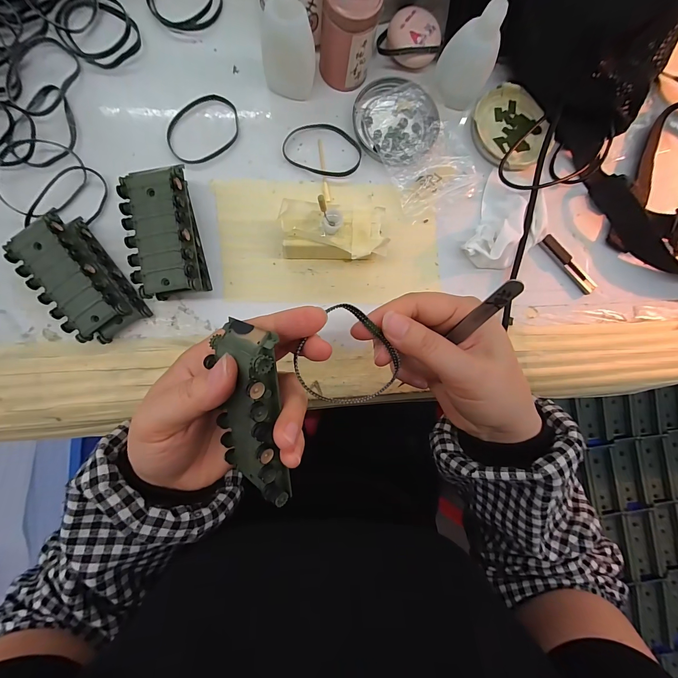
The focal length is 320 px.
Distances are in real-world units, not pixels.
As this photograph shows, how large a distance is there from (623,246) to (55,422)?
52.6 cm

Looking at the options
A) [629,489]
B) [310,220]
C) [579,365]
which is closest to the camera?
[310,220]

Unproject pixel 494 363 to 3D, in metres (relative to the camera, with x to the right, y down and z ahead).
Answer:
(0.089, 0.014, 0.183)

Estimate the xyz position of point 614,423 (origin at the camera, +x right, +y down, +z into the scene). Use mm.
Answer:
(415, 128, 478)

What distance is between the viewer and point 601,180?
30.7cm

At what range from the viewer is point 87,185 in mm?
262

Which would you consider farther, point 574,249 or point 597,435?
point 597,435

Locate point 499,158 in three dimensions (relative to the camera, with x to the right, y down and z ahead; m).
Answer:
(0.150, -0.169, 0.296)

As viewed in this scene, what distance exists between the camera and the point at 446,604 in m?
0.405

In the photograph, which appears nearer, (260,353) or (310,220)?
(260,353)

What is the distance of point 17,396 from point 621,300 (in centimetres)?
53.4

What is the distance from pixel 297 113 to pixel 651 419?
25.21 inches

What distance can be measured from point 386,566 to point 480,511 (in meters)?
0.262

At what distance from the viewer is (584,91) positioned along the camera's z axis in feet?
0.917

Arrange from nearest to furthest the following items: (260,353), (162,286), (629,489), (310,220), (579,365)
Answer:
(260,353)
(162,286)
(310,220)
(579,365)
(629,489)

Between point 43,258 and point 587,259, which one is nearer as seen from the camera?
point 43,258

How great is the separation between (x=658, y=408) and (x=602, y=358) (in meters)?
0.320

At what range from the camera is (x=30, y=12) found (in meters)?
0.256

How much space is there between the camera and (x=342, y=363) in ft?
0.908

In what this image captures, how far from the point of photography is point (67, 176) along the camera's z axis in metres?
0.255

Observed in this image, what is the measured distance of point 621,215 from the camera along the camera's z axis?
11.85 inches

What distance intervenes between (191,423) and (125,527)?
7.7 centimetres

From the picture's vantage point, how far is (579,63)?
0.879 feet
